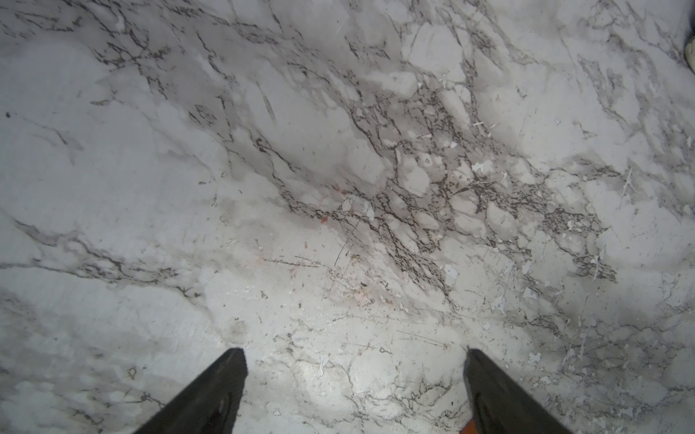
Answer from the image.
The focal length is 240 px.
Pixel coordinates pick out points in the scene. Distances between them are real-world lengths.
Operator: I'm wondering how far pixel (315, 384) is from pixel (166, 380).
Robot: 9.7 centimetres
Operator: How far back from the lens is pixel (315, 384)?
Robot: 18.2 centimetres
Operator: Checking: how far is pixel (167, 114) from my camera right now?
Robot: 15.1 centimetres
Operator: Give the 3D distance separating pixel (611, 21) and pixel (167, 114).
Robot: 40.6 centimetres
